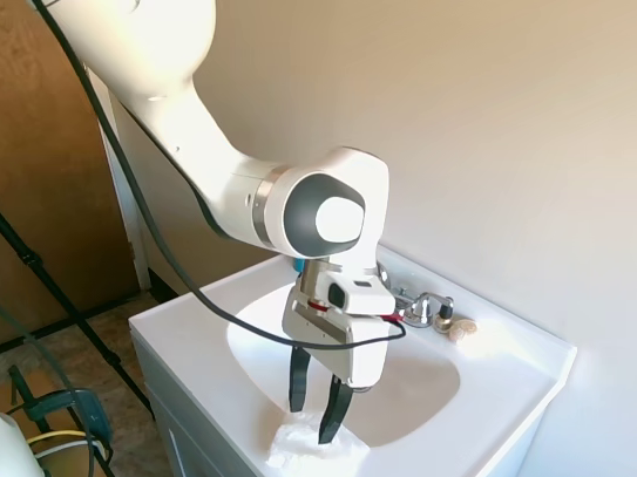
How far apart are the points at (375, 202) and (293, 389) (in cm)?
28.0
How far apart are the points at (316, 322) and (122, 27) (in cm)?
37.5
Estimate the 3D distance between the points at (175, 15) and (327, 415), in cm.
42.3
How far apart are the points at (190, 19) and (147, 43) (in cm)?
3.3
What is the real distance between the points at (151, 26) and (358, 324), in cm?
32.0
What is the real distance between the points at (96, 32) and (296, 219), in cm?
20.8
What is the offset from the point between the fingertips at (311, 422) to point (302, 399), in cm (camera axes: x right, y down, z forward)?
-1.5, -2.2, 3.3
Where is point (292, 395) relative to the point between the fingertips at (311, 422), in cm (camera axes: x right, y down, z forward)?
-2.8, -2.8, 2.7
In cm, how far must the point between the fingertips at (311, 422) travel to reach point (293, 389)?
5.2
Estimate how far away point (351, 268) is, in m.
0.522
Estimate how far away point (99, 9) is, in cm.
27.0
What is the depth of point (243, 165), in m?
0.498
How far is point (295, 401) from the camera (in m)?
0.626
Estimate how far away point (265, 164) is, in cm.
49.1
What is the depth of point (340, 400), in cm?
54.0
